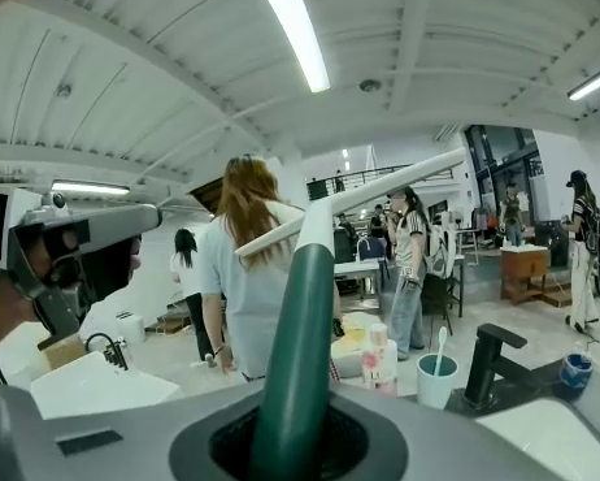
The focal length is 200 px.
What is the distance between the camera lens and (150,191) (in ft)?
11.23

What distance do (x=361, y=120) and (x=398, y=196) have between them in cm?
161.0

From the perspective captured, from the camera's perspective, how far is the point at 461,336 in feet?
5.29

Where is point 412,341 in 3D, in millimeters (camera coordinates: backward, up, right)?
(-1618, -952, 1126)

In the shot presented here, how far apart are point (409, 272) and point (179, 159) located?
136.77 inches

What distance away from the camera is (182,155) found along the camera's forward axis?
8.985 ft

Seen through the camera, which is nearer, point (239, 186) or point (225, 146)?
point (239, 186)

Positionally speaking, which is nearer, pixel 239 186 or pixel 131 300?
pixel 239 186

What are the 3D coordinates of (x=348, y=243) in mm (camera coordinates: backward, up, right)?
(-2997, -41, 751)

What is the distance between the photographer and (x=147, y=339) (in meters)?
2.71

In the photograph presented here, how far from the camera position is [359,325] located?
1.93 meters

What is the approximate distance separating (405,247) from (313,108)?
2081 mm

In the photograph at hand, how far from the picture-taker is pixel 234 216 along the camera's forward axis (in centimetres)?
69.7

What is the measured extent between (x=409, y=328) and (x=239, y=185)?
5.636ft

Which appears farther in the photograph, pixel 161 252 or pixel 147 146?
pixel 161 252

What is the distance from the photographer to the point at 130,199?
11.206 ft

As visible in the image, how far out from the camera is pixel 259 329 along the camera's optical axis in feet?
2.04
